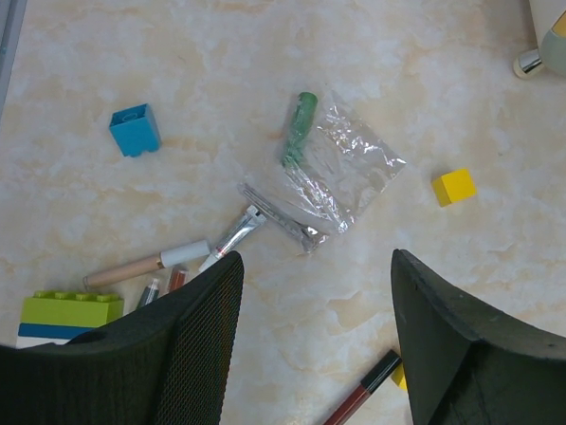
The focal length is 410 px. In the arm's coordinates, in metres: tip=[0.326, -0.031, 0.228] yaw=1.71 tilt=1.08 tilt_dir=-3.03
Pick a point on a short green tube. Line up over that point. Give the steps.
Short green tube: pixel (297, 130)
Where the gripper would land: (300, 279)
Offset right in the picture ≈ -0.005 m
Offset up in the picture ≈ 0.129 m
Picture right, in the arm's axes = (cos(yaw), sin(yaw)) = (cos(1.71), sin(1.71)) = (-0.139, 0.990)
Picture up, in the arm's axes = (-sin(yaw), cos(yaw)) = (-0.990, -0.139)
Move = offset right × picture right + offset up × picture up = -0.005 × (-0.139, 0.990) + 0.129 × (-0.990, -0.139) = (-0.127, -0.023) m
Goal = tip + move = (0.326, -0.031) + (-0.127, -0.023) = (0.199, -0.054) m
Length of the move = √((-0.127)² + (-0.023)²) = 0.129 m
Lined up before moving (within 0.02 m)? 0.129 ≥ 0.02, so no
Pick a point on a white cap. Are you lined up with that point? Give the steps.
White cap: pixel (185, 252)
Where the gripper would land: (300, 279)
Offset right in the picture ≈ -0.097 m
Offset up in the picture ≈ 0.021 m
Picture right, in the arm's axes = (cos(yaw), sin(yaw)) = (cos(1.71), sin(1.71)) = (-0.139, 0.990)
Picture up, in the arm's axes = (-sin(yaw), cos(yaw)) = (-0.990, -0.139)
Move = offset right × picture right + offset up × picture up = -0.097 × (-0.139, 0.990) + 0.021 × (-0.990, -0.139) = (-0.007, -0.099) m
Goal = tip + move = (0.326, -0.031) + (-0.007, -0.099) = (0.319, -0.130) m
Length of the move = √((-0.007)² + (-0.099)²) = 0.099 m
Lined up (within 0.02 m)? 0.099 ≥ 0.02, so no
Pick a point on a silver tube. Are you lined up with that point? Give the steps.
Silver tube: pixel (234, 233)
Where the gripper would land: (300, 279)
Offset right in the picture ≈ -0.057 m
Offset up in the picture ≈ 0.037 m
Picture right, in the arm's axes = (cos(yaw), sin(yaw)) = (cos(1.71), sin(1.71)) = (-0.139, 0.990)
Picture up, in the arm's axes = (-sin(yaw), cos(yaw)) = (-0.990, -0.139)
Move = offset right × picture right + offset up × picture up = -0.057 × (-0.139, 0.990) + 0.037 × (-0.990, -0.139) = (-0.029, -0.062) m
Goal = tip + move = (0.326, -0.031) + (-0.029, -0.062) = (0.297, -0.093) m
Length of the move = √((-0.029)² + (-0.062)²) = 0.068 m
Lined up (within 0.02 m)? 0.068 ≥ 0.02, so no
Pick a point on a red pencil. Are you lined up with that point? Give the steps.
Red pencil: pixel (362, 393)
Where the gripper would land: (300, 279)
Offset right in the picture ≈ 0.051 m
Offset up in the picture ≈ -0.091 m
Picture right, in the arm's axes = (cos(yaw), sin(yaw)) = (cos(1.71), sin(1.71)) = (-0.139, 0.990)
Picture up, in the arm's axes = (-sin(yaw), cos(yaw)) = (-0.990, -0.139)
Move = offset right × picture right + offset up × picture up = 0.051 × (-0.139, 0.990) + (-0.091) × (-0.990, -0.139) = (0.083, 0.063) m
Goal = tip + move = (0.326, -0.031) + (0.083, 0.063) = (0.409, 0.032) m
Length of the move = √(0.083² + 0.063²) = 0.104 m
Lined up (within 0.02 m)? 0.104 ≥ 0.02, so no
